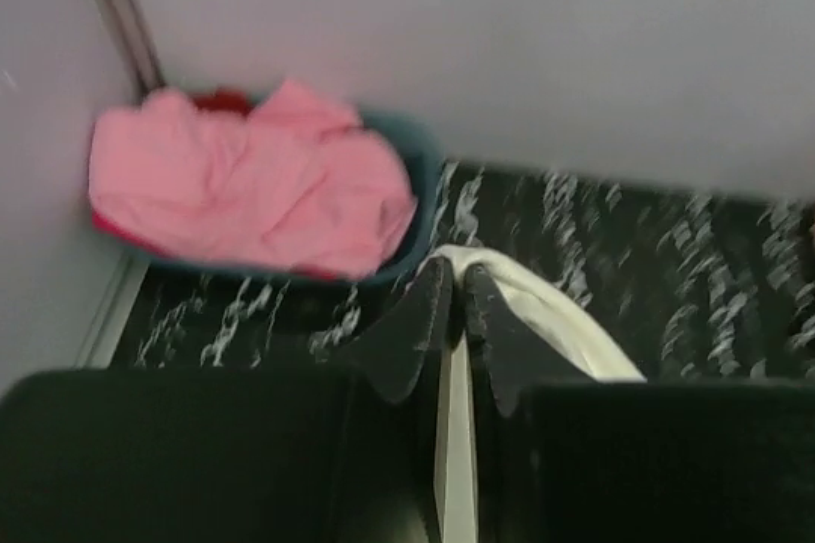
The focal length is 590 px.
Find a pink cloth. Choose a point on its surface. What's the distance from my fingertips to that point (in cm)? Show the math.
Where the fingertips would meet: at (461, 273), depth ≈ 14.9 cm
Pink cloth: at (287, 187), depth ≈ 62.9 cm
Ahead = object depth - fingertip depth = 62.9 - 14.9 = 48.0 cm
Right of the fingertips ≈ -19.2 cm
Down from the fingertips ≈ -2.9 cm
Distance = √(ahead² + right² + down²) = √(48.0² + (-19.2)² + (-2.9)²) = 51.8 cm
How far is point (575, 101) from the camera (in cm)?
74.8
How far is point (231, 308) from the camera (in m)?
0.645
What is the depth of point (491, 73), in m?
0.715
